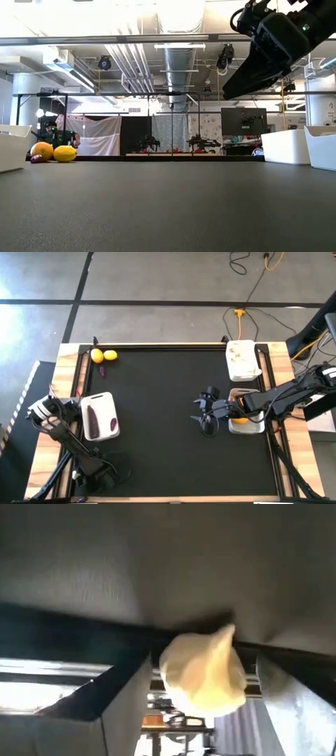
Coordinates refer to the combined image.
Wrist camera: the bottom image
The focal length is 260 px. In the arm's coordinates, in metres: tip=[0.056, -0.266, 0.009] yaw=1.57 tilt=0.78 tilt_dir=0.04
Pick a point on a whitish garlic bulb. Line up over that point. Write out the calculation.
Whitish garlic bulb: pixel (202, 670)
Spot straight below the gripper: (204, 659)
Gap right in the image ≈ -0.003 m
Gap up in the image ≈ 0.014 m, ignoring height (the point only appears below the landing spot because of the viewpoint)
Image right, in the arm's axes = (cos(yaw), sin(yaw)) = (cos(1.57), sin(1.57)) = (0.001, 1.000)
Image up, in the arm's axes = (-sin(yaw), cos(yaw)) = (-1.000, 0.001)
Move = gap right · image right + gap up · image up = -0.003 · (0.001, 1.000) + 0.014 · (-1.000, 0.001) = (-0.014, -0.003) m
Target = tip + move = (0.056, -0.266) + (-0.014, -0.003) = (0.042, -0.269) m
Distance to move = √((-0.014)² + (-0.003)²) = 0.014 m
Already lined up (within 0.02 m)? 0.014 < 0.02, so yes
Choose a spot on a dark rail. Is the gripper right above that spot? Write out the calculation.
Dark rail: pixel (50, 627)
Spot straight below the gripper: (204, 659)
Gap right in the image ≈ -0.060 m
Gap up in the image ≈ 0.016 m
Image right, in the arm's axes = (cos(yaw), sin(yaw)) = (cos(1.57), sin(1.57)) = (0.001, 1.000)
Image up, in the arm's axes = (-sin(yaw), cos(yaw)) = (-1.000, 0.001)
Move = gap right · image right + gap up · image up = -0.060 · (0.001, 1.000) + 0.016 · (-1.000, 0.001) = (-0.016, -0.060) m
Target = tip + move = (0.056, -0.266) + (-0.016, -0.060) = (0.040, -0.326) m
Distance to move = √((-0.016)² + (-0.060)²) = 0.062 m
Lined up (within 0.02 m)? 0.062 ≥ 0.02, so no
